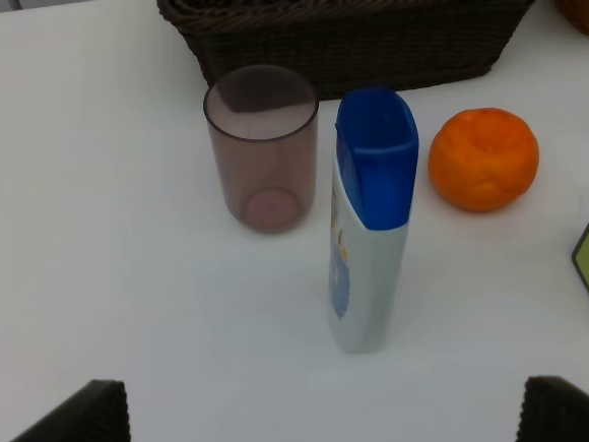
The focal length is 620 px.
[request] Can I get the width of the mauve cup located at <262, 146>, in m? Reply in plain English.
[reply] The mauve cup located at <262, 146> measures 0.064 m across.
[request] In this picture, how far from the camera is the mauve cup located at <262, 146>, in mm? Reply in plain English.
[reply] The mauve cup located at <262, 146> is at a depth of 356 mm.
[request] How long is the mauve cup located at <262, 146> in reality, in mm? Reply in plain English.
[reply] End to end, the mauve cup located at <262, 146> spans about 112 mm.
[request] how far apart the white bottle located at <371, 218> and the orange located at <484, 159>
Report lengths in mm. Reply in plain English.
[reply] As the crow flies, the white bottle located at <371, 218> to the orange located at <484, 159> is 171 mm.
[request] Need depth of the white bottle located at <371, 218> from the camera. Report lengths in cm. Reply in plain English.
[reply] The white bottle located at <371, 218> is at a depth of 27.1 cm.
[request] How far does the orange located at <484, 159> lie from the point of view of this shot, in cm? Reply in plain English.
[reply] The depth of the orange located at <484, 159> is 41.0 cm.
